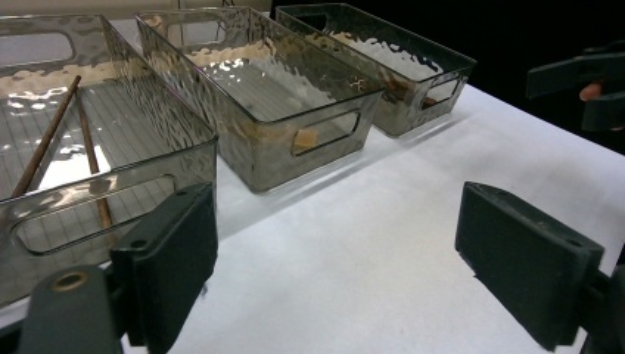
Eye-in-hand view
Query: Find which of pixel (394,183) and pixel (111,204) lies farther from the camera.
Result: Pixel (394,183), I'd say.
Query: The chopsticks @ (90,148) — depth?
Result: Roughly 11.4 in.
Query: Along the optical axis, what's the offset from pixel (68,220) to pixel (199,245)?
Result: I'd say -5.9 in.
